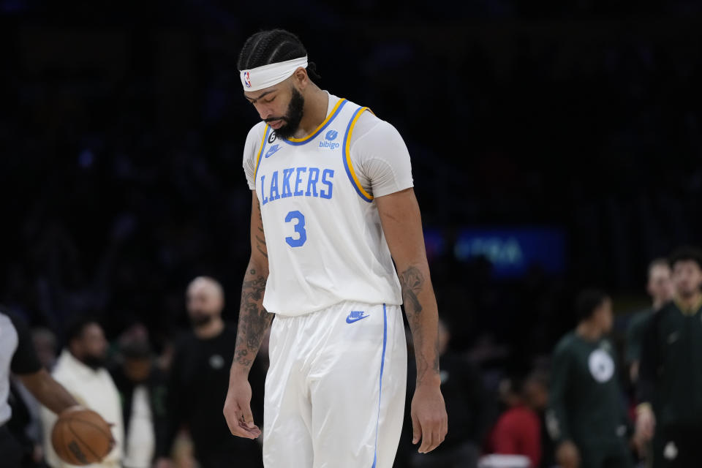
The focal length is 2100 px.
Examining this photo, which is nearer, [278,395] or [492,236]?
[278,395]

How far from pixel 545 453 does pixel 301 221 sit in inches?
550

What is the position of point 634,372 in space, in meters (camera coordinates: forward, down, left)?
(16.87, 1.11, -2.27)

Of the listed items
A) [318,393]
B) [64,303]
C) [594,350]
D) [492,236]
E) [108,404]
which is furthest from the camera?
[492,236]

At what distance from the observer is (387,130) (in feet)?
22.6

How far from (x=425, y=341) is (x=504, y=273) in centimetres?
2376

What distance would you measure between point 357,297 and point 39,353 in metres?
12.4

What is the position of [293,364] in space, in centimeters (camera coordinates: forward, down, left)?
(676, 42, 18)

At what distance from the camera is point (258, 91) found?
6.93 m

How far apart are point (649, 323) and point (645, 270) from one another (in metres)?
13.4

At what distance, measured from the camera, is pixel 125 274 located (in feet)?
84.9

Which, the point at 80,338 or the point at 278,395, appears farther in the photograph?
the point at 80,338

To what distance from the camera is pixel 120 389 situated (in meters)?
16.9

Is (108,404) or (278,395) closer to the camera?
(278,395)

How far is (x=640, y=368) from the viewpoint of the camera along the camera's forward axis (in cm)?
1566

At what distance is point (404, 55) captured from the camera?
3653 centimetres

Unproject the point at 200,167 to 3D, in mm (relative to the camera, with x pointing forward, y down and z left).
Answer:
(30094, -957, 2150)

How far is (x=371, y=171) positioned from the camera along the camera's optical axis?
6.82 m

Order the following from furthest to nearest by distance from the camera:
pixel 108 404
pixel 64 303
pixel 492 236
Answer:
pixel 492 236, pixel 64 303, pixel 108 404

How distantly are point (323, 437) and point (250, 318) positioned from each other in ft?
3.34

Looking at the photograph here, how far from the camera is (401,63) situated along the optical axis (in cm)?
3653

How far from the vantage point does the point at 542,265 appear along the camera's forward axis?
2944 cm

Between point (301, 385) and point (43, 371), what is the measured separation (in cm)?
328
